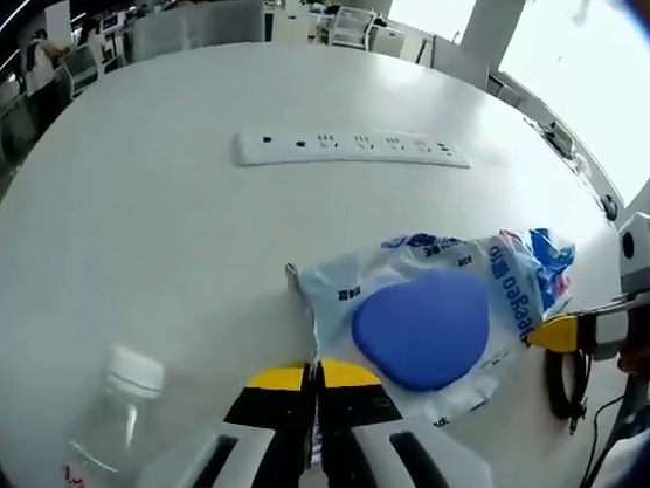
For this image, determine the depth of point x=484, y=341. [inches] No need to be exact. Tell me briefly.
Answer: Seen from the camera, point x=484, y=341 lies at a depth of 6 in.
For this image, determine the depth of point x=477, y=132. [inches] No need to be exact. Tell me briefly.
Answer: Seen from the camera, point x=477, y=132 lies at a depth of 15 in.
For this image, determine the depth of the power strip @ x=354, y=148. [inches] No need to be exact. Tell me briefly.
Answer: Seen from the camera, the power strip @ x=354, y=148 lies at a depth of 10 in.
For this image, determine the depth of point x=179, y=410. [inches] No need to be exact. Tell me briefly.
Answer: Seen from the camera, point x=179, y=410 lies at a depth of 4 in.
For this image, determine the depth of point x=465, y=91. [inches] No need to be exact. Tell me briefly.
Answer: Seen from the camera, point x=465, y=91 lies at a depth of 24 in.
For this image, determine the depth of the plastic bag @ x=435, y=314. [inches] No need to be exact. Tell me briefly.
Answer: Seen from the camera, the plastic bag @ x=435, y=314 lies at a depth of 6 in.
